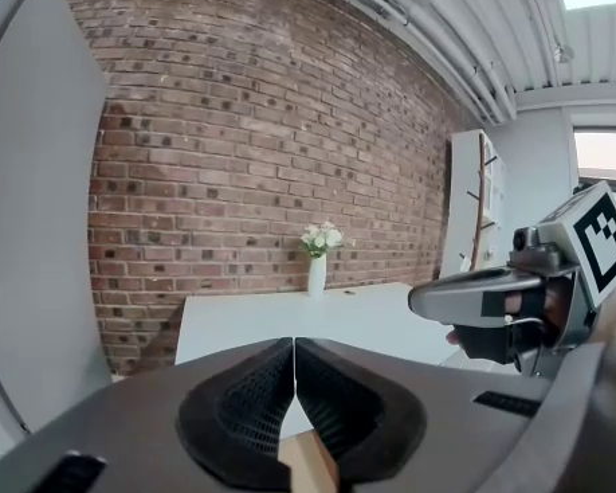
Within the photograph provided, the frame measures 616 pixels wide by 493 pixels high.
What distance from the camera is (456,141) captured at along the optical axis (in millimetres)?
1410

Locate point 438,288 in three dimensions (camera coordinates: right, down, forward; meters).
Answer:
(0.111, 0.036, 0.157)

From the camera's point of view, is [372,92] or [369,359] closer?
[369,359]

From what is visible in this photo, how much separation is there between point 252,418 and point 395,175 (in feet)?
4.450

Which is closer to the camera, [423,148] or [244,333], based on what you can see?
[244,333]

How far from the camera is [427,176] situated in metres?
1.377

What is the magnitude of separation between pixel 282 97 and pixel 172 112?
463mm

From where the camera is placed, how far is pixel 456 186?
1435 millimetres

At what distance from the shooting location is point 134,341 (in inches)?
24.66

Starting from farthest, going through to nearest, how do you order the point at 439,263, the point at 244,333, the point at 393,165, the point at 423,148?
1. the point at 439,263
2. the point at 423,148
3. the point at 393,165
4. the point at 244,333

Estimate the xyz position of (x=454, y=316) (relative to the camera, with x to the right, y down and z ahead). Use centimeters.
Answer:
(12.2, 5.8, 14.6)

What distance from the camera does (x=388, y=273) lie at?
1279mm

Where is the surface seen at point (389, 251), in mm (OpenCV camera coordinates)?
(522, 36, 1253)

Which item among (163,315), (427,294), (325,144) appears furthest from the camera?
(325,144)

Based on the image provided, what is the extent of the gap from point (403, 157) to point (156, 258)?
145.6 cm

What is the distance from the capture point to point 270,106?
0.750m

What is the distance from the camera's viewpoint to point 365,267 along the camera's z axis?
116.5 cm

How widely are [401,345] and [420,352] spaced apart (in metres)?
0.060

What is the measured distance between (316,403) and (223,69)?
3.359 ft

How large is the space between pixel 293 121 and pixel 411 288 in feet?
3.781

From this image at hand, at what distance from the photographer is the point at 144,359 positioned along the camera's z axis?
0.650m

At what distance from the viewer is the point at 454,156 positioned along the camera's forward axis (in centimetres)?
143.9

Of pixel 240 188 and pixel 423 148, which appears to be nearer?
pixel 240 188
